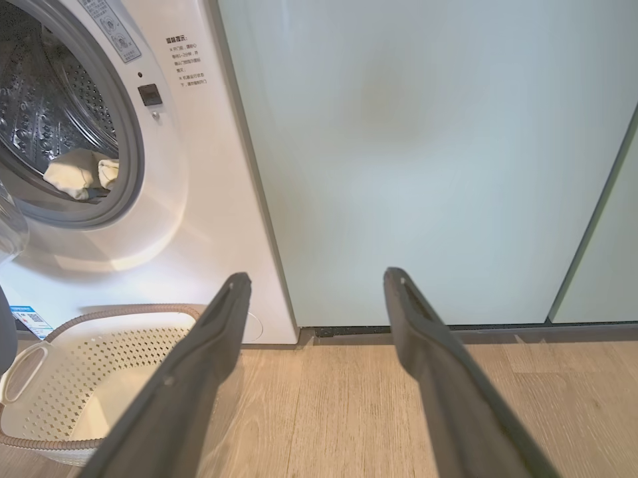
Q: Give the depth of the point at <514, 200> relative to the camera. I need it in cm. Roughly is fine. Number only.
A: 41
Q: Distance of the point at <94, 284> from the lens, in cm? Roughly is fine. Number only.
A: 58
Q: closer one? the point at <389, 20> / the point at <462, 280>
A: point at <389, 20>
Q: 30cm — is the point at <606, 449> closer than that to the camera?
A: No.
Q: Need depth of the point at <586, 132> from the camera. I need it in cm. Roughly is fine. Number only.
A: 36
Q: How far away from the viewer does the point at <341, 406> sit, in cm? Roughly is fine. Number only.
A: 55
